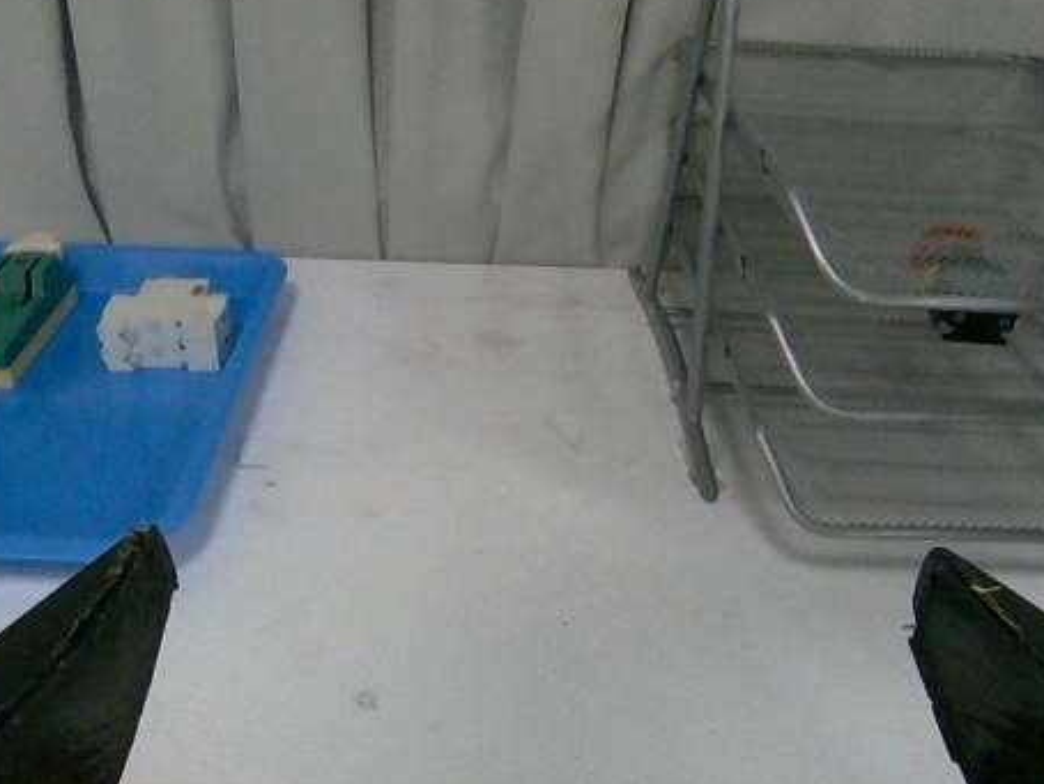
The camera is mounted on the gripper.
* **the white terminal block at (173,323) observed depth (inches):** 23.2
* **the white terminal block at (173,323) aperture needed (inches):** 3.3
